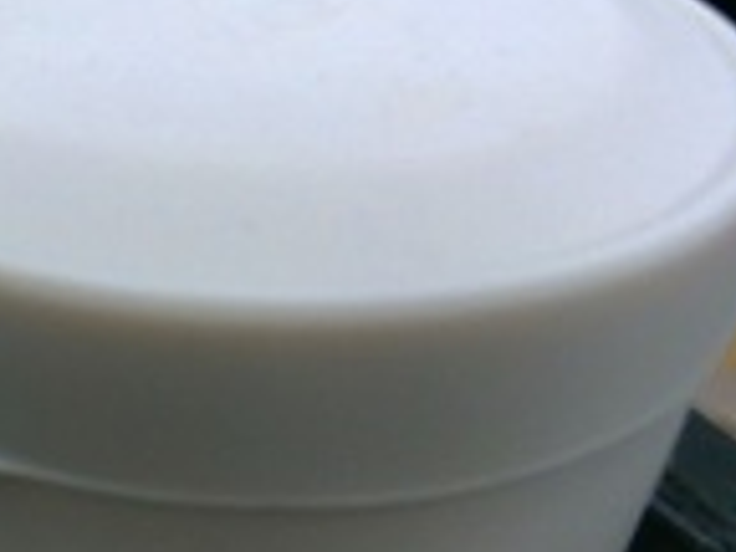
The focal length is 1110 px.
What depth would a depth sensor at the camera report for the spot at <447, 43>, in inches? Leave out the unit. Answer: 2.8
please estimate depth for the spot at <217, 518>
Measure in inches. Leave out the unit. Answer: 2.1
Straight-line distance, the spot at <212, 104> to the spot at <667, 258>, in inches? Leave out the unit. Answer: 0.9
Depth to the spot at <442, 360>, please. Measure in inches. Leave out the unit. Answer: 2.0
